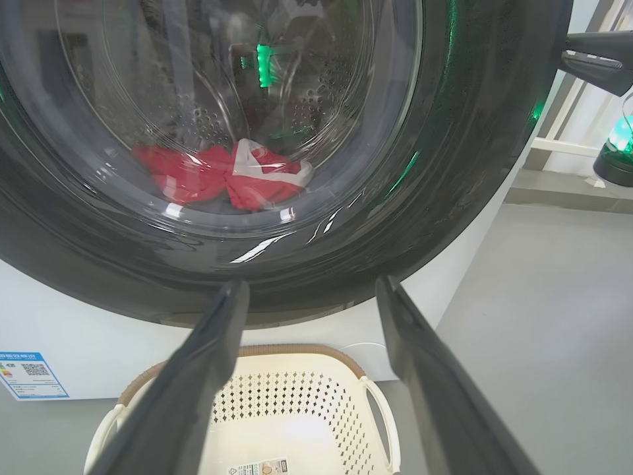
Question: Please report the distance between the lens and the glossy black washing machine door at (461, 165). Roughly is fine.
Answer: 267 mm.

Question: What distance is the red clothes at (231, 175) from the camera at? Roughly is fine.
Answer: 362 mm.

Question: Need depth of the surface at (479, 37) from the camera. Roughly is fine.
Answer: 221 mm.

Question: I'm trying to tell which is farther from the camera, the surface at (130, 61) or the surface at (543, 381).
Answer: The surface at (543, 381).

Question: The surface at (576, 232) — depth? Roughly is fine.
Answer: 1162 mm.

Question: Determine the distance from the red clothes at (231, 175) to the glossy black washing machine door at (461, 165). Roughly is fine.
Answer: 235 mm.

